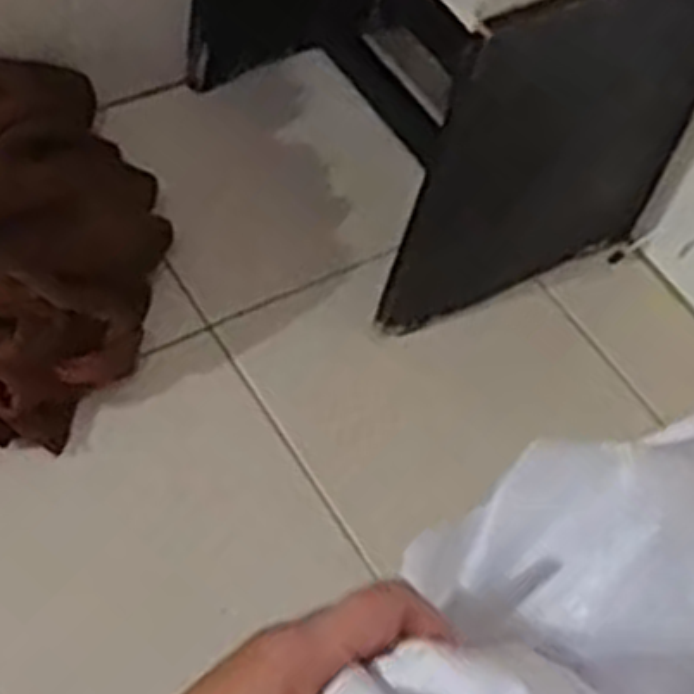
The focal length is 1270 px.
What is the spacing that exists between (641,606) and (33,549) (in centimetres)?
95.4

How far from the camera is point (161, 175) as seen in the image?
5.046 feet

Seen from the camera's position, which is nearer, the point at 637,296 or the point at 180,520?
the point at 180,520

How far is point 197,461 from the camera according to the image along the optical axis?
136.2cm

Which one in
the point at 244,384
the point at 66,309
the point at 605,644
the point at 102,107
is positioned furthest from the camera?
the point at 102,107

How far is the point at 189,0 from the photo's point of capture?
1.546 metres

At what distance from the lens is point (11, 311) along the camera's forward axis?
4.185 ft

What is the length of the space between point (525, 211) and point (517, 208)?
0.060 feet

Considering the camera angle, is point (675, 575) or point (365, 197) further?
point (365, 197)

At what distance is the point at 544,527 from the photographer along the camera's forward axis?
47.1cm

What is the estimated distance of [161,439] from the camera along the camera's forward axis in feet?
4.460

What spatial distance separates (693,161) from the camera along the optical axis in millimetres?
1469

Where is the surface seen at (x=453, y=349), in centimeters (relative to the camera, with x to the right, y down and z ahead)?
(11.9, 0.2, 146.5)

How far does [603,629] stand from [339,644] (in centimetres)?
8.5

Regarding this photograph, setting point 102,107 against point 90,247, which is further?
point 102,107

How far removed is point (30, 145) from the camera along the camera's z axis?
4.482ft

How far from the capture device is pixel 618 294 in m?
1.508

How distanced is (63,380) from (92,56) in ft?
1.546

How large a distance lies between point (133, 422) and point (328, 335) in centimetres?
24.6

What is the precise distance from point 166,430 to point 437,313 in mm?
345

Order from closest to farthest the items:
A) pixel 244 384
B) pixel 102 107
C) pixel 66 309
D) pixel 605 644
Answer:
pixel 605 644
pixel 66 309
pixel 244 384
pixel 102 107

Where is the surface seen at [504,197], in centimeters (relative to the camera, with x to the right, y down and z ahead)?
(16.6, -15.9, 136.6)

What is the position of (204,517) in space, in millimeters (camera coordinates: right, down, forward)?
(-148, 177, 1327)
